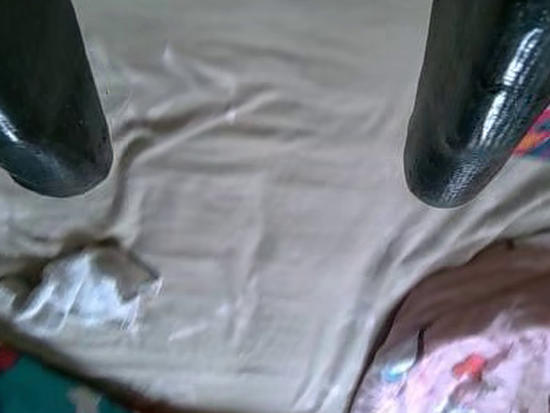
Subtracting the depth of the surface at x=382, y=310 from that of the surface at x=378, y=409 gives 13.2 cm.
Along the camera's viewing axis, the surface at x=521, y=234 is 64.2 cm out.
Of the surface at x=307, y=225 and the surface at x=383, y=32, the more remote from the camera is the surface at x=307, y=225.
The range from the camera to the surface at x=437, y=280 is 69.1 cm.
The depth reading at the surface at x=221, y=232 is 62.9 cm.
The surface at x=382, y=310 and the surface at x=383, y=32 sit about 42.0 cm from each other.
